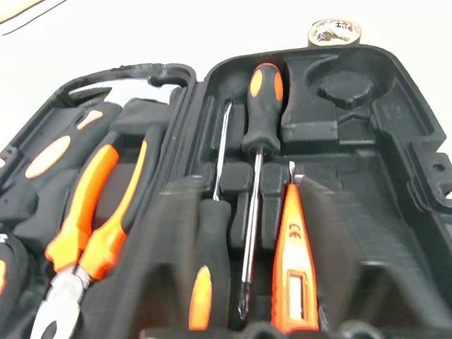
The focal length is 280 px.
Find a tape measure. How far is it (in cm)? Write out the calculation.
Position in the image: (328, 32)
Edges: (308, 32), (361, 32)
Size in the image = 361 − 308 = 53 px
True size ≈ 4.5 cm
Distance = focal length × true size ÷ size in the image = 280 × 4.5 ÷ 53 = 23.8 cm
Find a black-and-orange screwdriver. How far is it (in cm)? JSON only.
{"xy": [261, 141], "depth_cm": 16.6}
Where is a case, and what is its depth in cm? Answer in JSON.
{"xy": [360, 131], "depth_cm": 16.8}
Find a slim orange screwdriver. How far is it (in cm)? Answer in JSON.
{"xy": [294, 299], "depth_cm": 10.7}
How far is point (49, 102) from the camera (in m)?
0.23
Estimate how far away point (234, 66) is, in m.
0.22
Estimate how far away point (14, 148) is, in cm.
19.8
